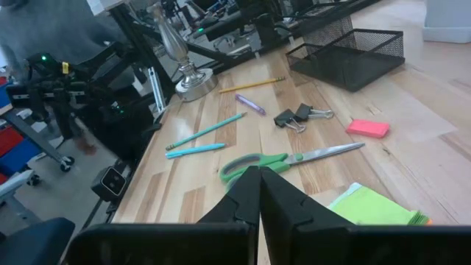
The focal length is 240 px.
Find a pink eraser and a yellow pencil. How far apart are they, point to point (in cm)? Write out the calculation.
Pink eraser: at (362, 127), depth ≈ 31.0 cm
Yellow pencil: at (282, 78), depth ≈ 53.3 cm
Difference across the image ≈ 13.1 cm
Depth difference = 53.3 - 31.0 = 22.3 cm
Distance = √(difference across the image² + depth difference²) = √(13.1² + 22.3²) = 25.9 cm
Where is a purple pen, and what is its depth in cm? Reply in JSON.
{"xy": [239, 98], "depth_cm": 54.0}
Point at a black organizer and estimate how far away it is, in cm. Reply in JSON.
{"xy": [344, 56], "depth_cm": 44.6}
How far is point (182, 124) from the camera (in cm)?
57.6
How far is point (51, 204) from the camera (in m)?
2.58
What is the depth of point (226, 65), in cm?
74.8
